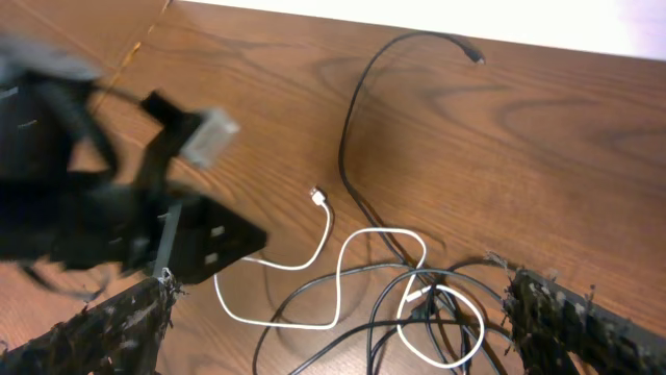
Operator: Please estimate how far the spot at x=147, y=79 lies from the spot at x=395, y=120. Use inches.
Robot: ~23.0in.
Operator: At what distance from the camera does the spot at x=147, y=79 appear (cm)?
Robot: ~73.8cm.
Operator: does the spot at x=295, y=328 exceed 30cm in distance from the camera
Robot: Yes.
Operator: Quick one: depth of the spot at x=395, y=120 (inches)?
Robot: ~18.1in.
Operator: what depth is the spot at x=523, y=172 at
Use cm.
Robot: ~37.4cm.
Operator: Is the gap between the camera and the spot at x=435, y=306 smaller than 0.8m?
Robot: Yes.
